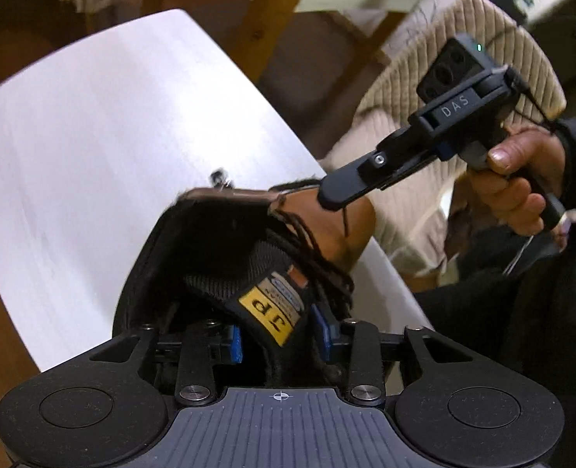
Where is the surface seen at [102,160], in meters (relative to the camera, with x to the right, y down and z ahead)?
(-0.195, -0.078, 0.253)

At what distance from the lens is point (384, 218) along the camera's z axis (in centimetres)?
67.3

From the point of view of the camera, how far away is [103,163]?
253mm

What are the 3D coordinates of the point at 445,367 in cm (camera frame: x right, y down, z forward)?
(4.2, 3.5, 6.3)

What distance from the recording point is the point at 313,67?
1.38 meters

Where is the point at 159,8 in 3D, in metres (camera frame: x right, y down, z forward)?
(-0.516, -0.928, 0.830)

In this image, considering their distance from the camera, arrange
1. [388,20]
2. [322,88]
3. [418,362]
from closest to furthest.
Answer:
[418,362] → [388,20] → [322,88]

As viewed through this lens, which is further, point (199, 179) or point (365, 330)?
point (199, 179)

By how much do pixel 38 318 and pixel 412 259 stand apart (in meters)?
0.77

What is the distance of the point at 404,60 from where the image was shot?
25.60 inches

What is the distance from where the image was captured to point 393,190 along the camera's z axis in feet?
2.31

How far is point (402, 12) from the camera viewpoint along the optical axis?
92.1cm

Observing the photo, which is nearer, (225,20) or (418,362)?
(418,362)

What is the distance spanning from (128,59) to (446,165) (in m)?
0.87

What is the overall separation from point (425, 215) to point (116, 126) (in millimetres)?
735

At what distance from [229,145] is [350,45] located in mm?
1768

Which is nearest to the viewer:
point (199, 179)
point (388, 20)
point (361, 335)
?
point (361, 335)

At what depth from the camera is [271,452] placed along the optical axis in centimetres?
4.5

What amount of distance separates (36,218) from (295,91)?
4.234 feet

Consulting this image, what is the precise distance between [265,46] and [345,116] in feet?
2.59

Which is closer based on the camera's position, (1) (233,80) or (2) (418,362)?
(2) (418,362)

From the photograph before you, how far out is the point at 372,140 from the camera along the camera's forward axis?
73.4 centimetres

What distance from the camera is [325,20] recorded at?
1.60 m
